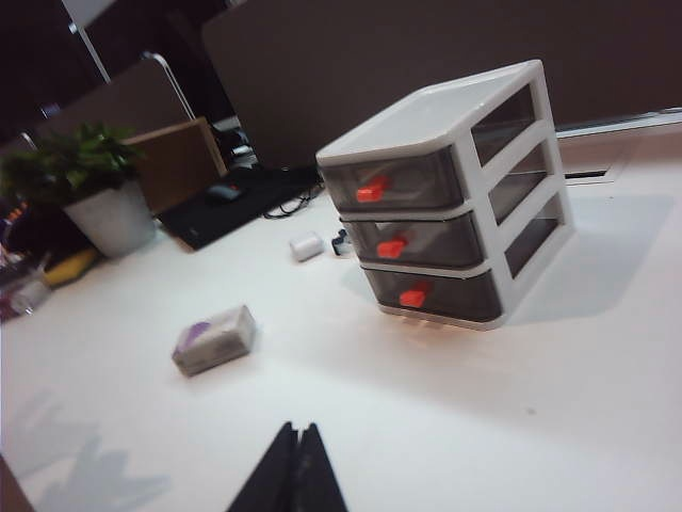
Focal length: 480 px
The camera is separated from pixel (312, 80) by 0.872 m.
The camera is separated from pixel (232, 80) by 1.006 m.
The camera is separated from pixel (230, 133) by 1.305 m.
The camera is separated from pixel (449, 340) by 0.385 m.
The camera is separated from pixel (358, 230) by 0.413 m.
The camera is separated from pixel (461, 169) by 0.328 m.
